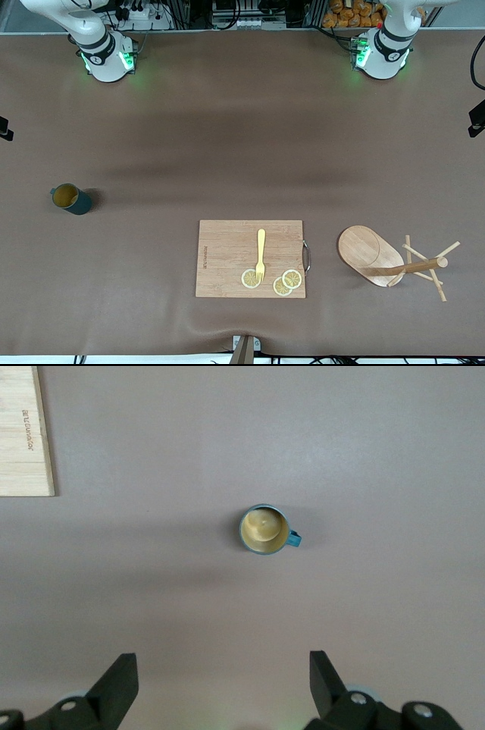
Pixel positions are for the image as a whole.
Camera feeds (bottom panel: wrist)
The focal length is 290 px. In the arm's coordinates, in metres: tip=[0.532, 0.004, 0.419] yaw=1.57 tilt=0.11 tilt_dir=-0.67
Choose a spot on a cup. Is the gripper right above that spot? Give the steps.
Cup: pixel (264, 528)
Going straight down, the gripper lands at: (251, 536)
Gap right in the picture ≈ 0.026 m
Gap up in the picture ≈ 0.015 m
Picture right, in the arm's axes = (cos(yaw), sin(yaw)) = (cos(1.57), sin(1.57)) = (0.001, 1.000)
Picture up, in the arm's axes = (-sin(yaw), cos(yaw)) = (-1.000, 0.001)
Move = gap right × picture right + gap up × picture up = 0.026 × (0.001, 1.000) + 0.015 × (-1.000, 0.001) = (-0.015, 0.026) m
Target = tip + move = (0.532, 0.004) + (-0.015, 0.026) = (0.517, 0.030) m
Length of the move = √((-0.015)² + 0.026²) = 0.030 m
Lined up (within 0.02 m)? 0.030 ≥ 0.02, so no
